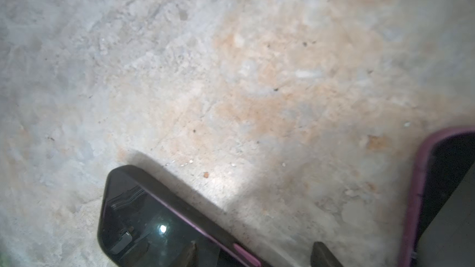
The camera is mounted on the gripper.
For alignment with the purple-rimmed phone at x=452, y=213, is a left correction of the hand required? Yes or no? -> no
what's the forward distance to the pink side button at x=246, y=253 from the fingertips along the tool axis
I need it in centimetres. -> 0.6
